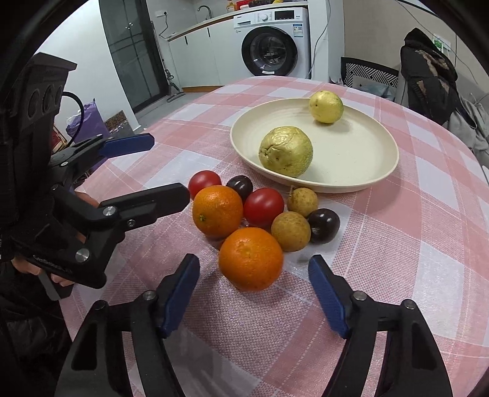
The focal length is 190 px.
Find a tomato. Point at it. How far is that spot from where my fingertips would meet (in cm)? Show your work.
Where the fingertips would meet: at (254, 262), depth ≈ 12.9 cm
Tomato: at (263, 204), depth ≈ 13.1 cm
Forward = object depth - fingertip depth = 13.1 - 12.9 = 0.2 cm
Right of the fingertips ≈ 0.7 cm
Down from the fingertips ≈ -4.1 cm
Straight-line distance = sqrt(forward^2 + right^2 + down^2) = sqrt(0.2^2 + 0.7^2 + (-4.1)^2) = 4.2 cm
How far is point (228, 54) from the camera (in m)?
1.27
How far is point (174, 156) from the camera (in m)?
0.23
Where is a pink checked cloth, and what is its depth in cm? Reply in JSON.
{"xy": [411, 236], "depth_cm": 12.1}
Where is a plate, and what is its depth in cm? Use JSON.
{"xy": [355, 152], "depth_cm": 19.0}
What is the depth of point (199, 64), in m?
1.53
